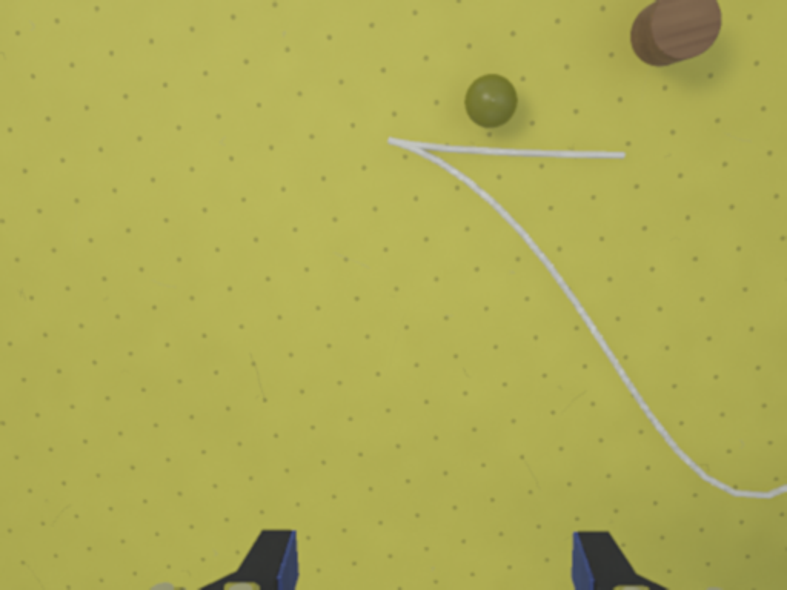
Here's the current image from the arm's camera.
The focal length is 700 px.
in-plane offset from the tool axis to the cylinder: Right by 103 mm and up by 127 mm
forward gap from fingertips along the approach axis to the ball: 198 mm
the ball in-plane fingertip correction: Right by 26 mm and up by 99 mm
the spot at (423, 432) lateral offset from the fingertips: Left by 3 mm
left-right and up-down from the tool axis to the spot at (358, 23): Left by 36 mm and up by 135 mm
